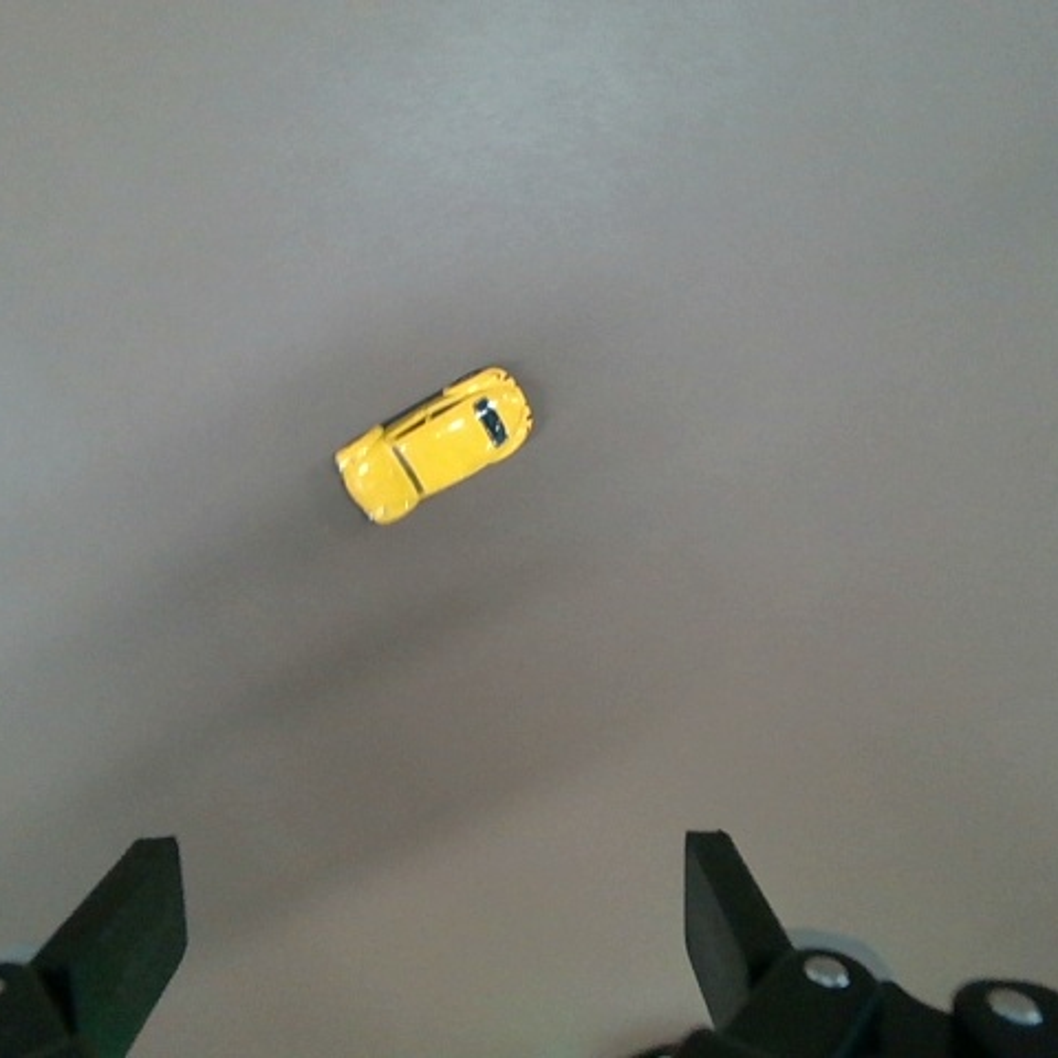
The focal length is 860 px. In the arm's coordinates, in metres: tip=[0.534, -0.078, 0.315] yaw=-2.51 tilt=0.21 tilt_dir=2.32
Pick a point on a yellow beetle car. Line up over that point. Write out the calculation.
Yellow beetle car: pixel (466, 428)
Where the gripper would land: (449, 468)
Error right in the picture ≈ 0.009 m
Error up in the picture ≈ 0.021 m
Picture right, in the arm's axes = (cos(yaw), sin(yaw)) = (cos(-2.51), sin(-2.51)) = (-0.807, -0.590)
Picture up, in the arm's axes = (-sin(yaw), cos(yaw)) = (0.590, -0.807)
Move = error right × picture right + error up × picture up = 0.009 × (-0.807, -0.590) + 0.021 × (0.590, -0.807) = (0.005, -0.022) m
Goal = tip + move = (0.534, -0.078) + (0.005, -0.022) = (0.539, -0.100) m
Distance to move = √(0.005² + (-0.022)²) = 0.023 m
Lined up to begin with (within 0.02 m)? 0.023 ≥ 0.02, so no
